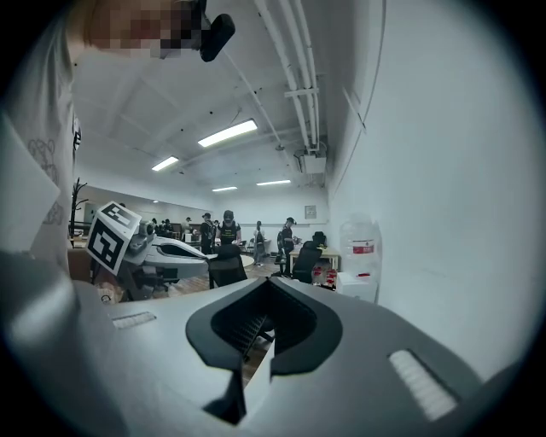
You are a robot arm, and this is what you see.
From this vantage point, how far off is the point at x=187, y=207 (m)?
5.29m
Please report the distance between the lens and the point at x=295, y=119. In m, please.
2.35m
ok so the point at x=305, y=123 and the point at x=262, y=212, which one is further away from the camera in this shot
the point at x=262, y=212
